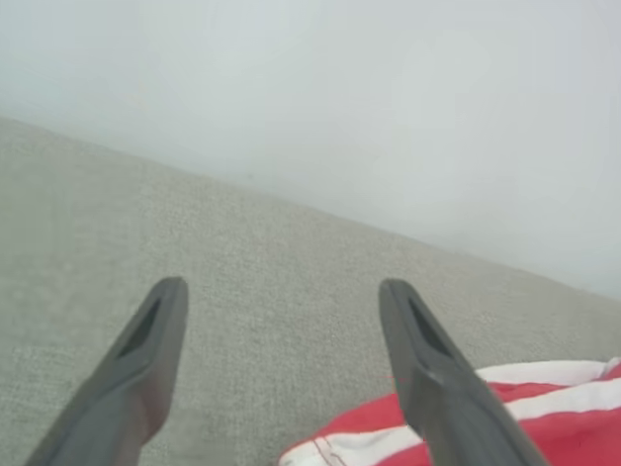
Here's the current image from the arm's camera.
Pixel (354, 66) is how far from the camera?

Approximately 48.9 cm.

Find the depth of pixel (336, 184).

Close to 55.8 cm.

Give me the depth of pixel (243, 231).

30.3 cm or so.

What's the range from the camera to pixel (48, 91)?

Its depth is about 45.0 cm.

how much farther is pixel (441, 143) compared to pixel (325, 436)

I'd say 39.6 cm.

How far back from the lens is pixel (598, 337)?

39.3 cm or so.

